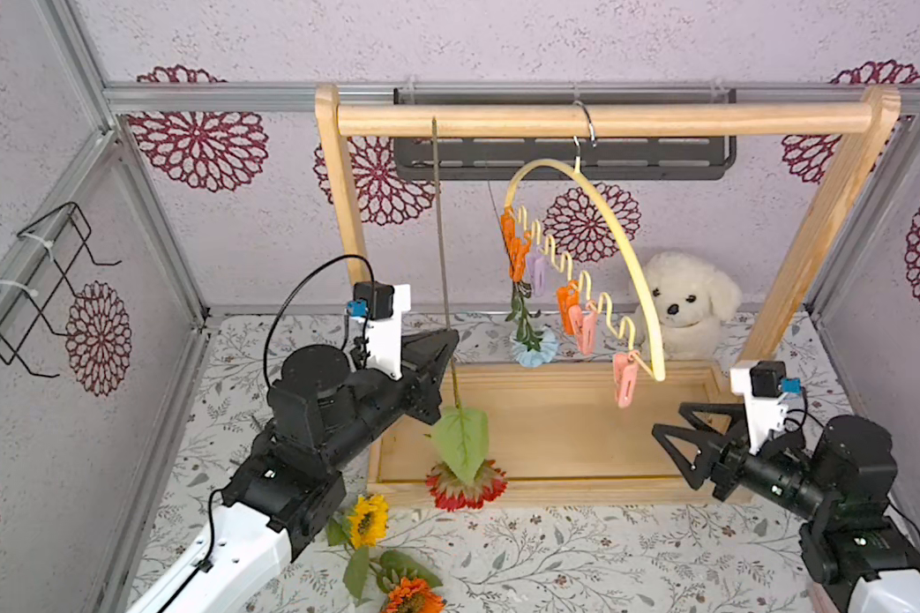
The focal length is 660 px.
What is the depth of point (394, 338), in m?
0.62
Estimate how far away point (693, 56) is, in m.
0.92
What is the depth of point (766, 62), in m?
0.93
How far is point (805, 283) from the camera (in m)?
0.76
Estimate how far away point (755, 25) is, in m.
0.89
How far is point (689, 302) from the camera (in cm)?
101.2
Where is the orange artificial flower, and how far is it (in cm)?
(412, 604), 84.2 cm
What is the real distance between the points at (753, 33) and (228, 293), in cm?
96.9
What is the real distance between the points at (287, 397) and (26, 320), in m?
0.46
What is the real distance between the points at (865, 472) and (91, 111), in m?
1.07
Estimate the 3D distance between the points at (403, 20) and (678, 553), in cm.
82.9
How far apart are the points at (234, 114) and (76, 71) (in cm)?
20.3
